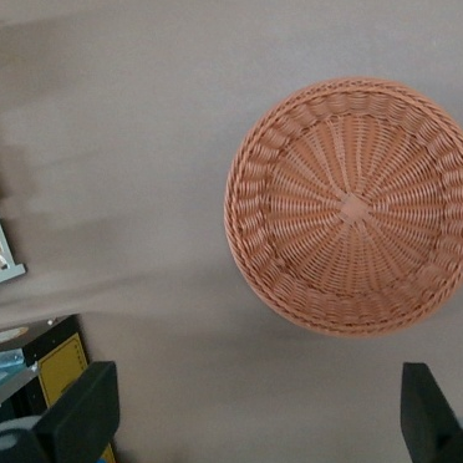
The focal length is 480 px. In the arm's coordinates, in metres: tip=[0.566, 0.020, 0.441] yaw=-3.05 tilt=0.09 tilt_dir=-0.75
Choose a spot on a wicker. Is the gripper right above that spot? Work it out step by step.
Wicker: pixel (355, 202)
Where the gripper would land: (309, 224)
Gap right in the picture ≈ 0.056 m
Gap up in the picture ≈ 0.027 m
Picture right, in the arm's axes = (cos(yaw), sin(yaw)) = (cos(-3.05), sin(-3.05)) = (-0.996, -0.091)
Picture up, in the arm's axes = (-sin(yaw), cos(yaw)) = (0.091, -0.996)
Move = gap right × picture right + gap up × picture up = 0.056 × (-0.996, -0.091) + 0.027 × (0.091, -0.996) = (-0.053, -0.032) m
Goal = tip + move = (0.566, 0.020) + (-0.053, -0.032) = (0.513, -0.012) m
Length of the move = √((-0.053)² + (-0.032)²) = 0.062 m
Lined up (within 0.02 m)? 0.062 ≥ 0.02, so no
